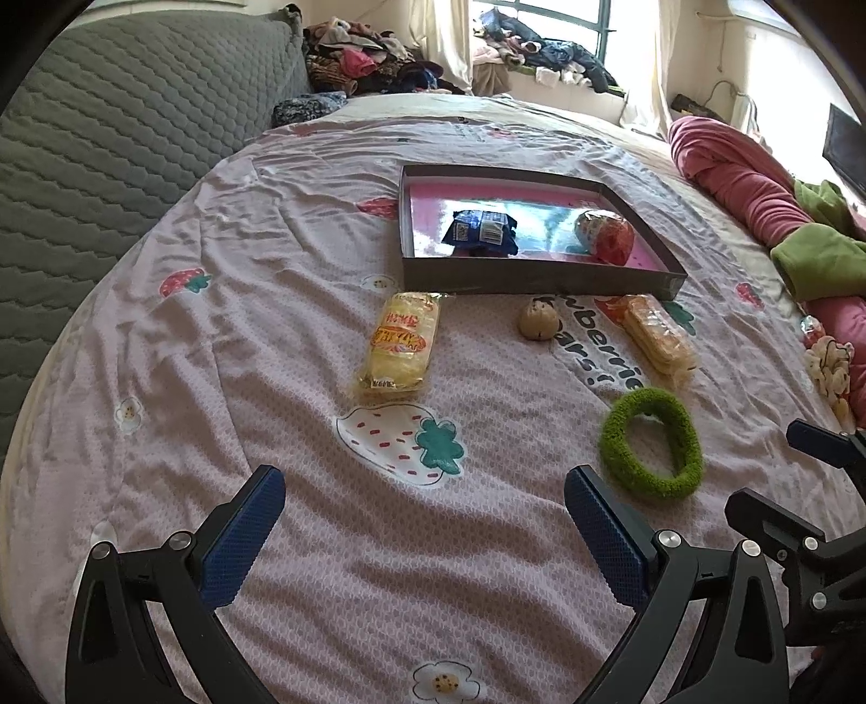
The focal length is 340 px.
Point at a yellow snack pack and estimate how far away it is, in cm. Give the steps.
Location: (401, 343)
Edges: (372, 335), (431, 349)
Size in pixels = √((431 − 372)² + (349 − 335)²) = 61 px
True size ≈ 3.8 cm
Depth = focal length × true size ÷ size in pixels = 340 × 3.8 ÷ 61 = 21.2 cm
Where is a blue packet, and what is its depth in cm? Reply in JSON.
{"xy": [473, 228], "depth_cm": 29.3}
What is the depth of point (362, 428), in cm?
19.3
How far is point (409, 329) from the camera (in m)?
0.215
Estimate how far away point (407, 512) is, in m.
0.159
